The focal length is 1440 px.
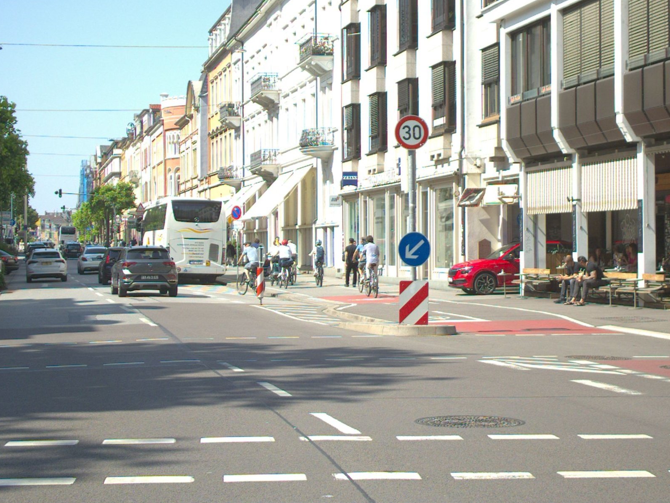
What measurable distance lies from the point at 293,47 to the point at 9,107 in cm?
2648

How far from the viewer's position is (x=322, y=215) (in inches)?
2764

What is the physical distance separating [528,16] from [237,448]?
3054cm

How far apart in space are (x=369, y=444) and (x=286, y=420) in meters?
1.52

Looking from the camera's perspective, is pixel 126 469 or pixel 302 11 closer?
pixel 126 469

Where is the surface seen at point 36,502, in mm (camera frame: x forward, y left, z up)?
(8049, 1665, -1392)

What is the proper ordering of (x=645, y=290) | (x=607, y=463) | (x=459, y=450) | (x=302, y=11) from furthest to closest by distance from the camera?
1. (x=302, y=11)
2. (x=645, y=290)
3. (x=459, y=450)
4. (x=607, y=463)

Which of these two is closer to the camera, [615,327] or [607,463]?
[607,463]

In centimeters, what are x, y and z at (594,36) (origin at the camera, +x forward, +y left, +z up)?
(3488, -629, 515)

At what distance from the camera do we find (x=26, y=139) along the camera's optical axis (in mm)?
53848

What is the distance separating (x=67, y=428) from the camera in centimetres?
1159

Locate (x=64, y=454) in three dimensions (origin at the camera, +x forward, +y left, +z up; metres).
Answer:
(9.99, 1.88, -1.39)

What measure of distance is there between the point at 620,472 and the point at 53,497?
356 centimetres

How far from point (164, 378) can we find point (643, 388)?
519cm

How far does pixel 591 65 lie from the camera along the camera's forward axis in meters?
35.1

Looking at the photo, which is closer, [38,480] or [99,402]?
[38,480]

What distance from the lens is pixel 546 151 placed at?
128 feet

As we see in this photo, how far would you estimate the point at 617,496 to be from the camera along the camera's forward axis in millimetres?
8223

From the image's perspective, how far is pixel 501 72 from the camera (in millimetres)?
42502

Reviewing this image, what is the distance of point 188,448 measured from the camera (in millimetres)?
10437

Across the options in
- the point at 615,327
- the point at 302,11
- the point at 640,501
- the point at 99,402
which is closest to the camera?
the point at 640,501

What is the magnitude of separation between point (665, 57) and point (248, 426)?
2168 centimetres

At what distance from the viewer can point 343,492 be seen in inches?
328
